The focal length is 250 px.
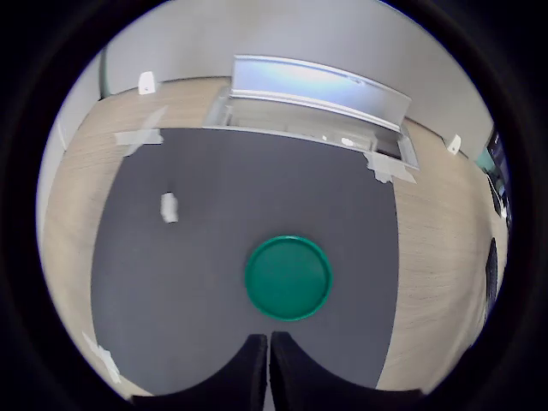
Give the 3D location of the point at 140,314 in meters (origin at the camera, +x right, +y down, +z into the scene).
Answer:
(-0.151, 0.114, 0.196)

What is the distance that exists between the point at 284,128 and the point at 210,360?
0.32 meters

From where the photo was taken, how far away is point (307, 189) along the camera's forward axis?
284 mm

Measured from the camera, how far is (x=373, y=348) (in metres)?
0.21

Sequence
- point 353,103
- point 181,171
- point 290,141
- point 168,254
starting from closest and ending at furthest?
point 168,254 → point 181,171 → point 290,141 → point 353,103

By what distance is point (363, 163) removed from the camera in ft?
1.03

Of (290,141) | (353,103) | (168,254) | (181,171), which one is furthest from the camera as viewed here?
(353,103)

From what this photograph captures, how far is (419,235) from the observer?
0.28 meters

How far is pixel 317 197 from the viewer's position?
282 mm

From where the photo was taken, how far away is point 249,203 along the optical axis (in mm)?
268

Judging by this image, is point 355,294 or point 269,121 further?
point 269,121

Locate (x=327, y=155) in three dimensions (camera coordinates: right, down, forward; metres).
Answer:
(0.068, -0.076, 0.312)

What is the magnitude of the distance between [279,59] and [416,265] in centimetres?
36.4

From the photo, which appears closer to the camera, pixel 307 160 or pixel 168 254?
pixel 168 254

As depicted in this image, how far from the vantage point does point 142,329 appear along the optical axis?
0.19 meters

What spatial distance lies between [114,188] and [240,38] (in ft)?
0.97

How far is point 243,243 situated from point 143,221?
0.408ft

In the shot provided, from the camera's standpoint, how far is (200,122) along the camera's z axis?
0.32 meters

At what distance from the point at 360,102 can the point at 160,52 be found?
385mm

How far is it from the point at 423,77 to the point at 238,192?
378mm

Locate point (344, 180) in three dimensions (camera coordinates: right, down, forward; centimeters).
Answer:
(8.6, -4.1, 29.8)

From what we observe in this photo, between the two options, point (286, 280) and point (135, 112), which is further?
point (135, 112)

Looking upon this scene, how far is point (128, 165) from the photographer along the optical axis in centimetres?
27.1
